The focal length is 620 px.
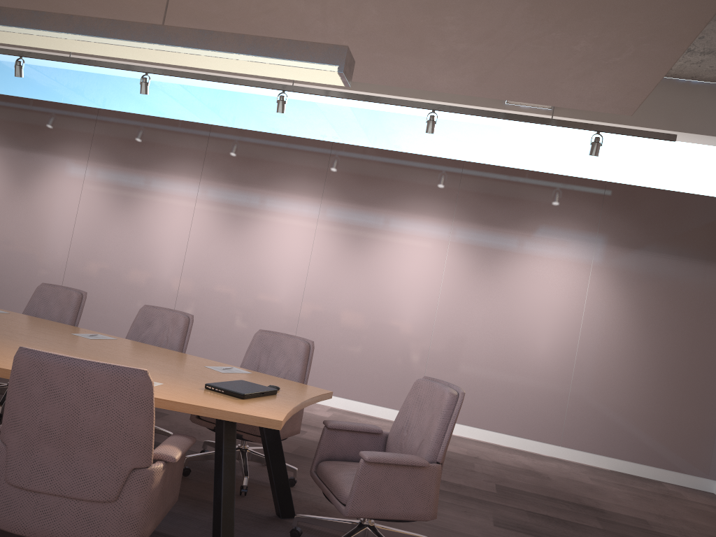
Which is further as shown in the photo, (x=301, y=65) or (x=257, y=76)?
(x=257, y=76)

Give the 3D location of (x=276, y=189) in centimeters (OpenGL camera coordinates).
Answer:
(-97, 95, -742)

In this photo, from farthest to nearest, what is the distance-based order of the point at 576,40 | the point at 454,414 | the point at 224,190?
the point at 224,190
the point at 576,40
the point at 454,414

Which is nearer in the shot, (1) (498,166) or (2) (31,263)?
(1) (498,166)

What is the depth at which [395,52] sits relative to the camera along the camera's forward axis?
4.49 metres

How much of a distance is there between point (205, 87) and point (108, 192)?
6.02ft

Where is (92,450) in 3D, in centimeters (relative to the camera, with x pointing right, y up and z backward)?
(-90, -62, -210)

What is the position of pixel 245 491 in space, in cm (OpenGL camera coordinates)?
(-68, -134, -374)

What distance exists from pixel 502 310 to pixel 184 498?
428cm

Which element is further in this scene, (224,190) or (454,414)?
(224,190)

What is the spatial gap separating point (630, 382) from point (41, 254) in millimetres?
7182

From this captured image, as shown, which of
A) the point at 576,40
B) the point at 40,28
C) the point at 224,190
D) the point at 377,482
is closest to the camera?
the point at 377,482

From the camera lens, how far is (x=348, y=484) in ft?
9.75

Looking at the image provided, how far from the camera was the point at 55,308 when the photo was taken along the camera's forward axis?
4.85 meters

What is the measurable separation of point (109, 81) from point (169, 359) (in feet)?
19.6

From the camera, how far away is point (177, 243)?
7588 millimetres

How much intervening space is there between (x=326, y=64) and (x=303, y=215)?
14.1 ft

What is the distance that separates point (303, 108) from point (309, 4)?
3838mm

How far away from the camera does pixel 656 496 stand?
5770 mm

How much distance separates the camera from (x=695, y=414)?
6.44 meters

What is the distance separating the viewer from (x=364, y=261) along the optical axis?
7.17m

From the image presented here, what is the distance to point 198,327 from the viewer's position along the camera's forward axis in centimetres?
746

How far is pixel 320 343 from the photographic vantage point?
7.19m
